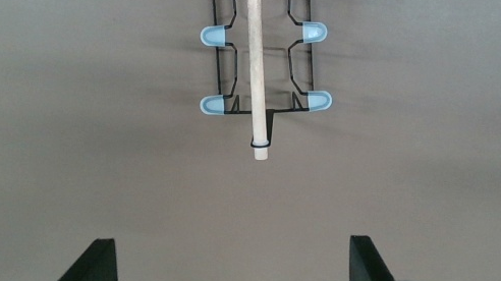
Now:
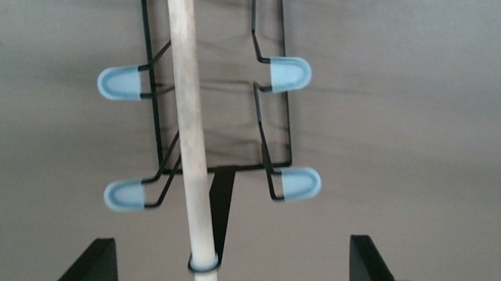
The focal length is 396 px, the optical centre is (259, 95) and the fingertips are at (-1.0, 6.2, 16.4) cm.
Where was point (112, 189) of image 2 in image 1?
[205, 101]
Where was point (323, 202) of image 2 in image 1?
[333, 136]
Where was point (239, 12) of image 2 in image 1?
out of view
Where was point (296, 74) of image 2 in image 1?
[319, 33]
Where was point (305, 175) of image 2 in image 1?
[323, 95]
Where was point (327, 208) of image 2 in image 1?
[336, 141]
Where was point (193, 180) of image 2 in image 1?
[258, 101]
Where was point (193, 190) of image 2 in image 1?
[257, 104]
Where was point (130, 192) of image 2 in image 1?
[216, 103]
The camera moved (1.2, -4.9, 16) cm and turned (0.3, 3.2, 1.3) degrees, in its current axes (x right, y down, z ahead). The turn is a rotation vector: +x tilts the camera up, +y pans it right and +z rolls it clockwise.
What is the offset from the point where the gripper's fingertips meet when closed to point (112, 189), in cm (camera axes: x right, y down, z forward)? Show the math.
In image 1: (205, 101)
Lens distortion: small
Without the rotation = (205, 101) rotated by (-0.3, -3.2, -1.3) degrees = (182, 105)
Parallax in y = 105 - 189 = -84 px
Pixels from centre = 105 - 95 = 10 px
Depth = (focal length * move down - pixels from centre * move ahead) / parallax = (396 * (-4.9) - 10 * 16) / (-84) = (-1940.4 - 160) / (-84) = -2100.4 / (-84) = 25.0 cm
Right of the camera = (x - centre x) * depth / focal length = (112 - 259) * 25.0 / 396 = -9.3 cm
Down from the camera = (y - centre y) * depth / focal length = (189 - 95) * 25.0 / 396 = 5.9 cm
Offset = (right, down, depth) - fingertips = (-9.3, 5.9, 25.0) - (-1.0, 6.2, 16.4) = (-8.3, -0.3, 8.6) cm
Between the fingers? no
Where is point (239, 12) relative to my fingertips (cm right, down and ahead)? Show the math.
In image 1: out of view, so can't triangulate
Depth ~ 37.4 cm
Right of the camera = (x - centre x) * depth / focal length = (239 - 259) * 37.4 / 396 = -1.9 cm
Down from the camera = (y - centre y) * depth / focal length = (12 - 95) * 37.4 / 396 = -7.8 cm
Offset = (right, down, depth) - fingertips = (-1.9, -7.8, 37.4) - (-1.0, 6.2, 16.4) = (-0.9, -14.0, 21.0) cm
Between the fingers? no
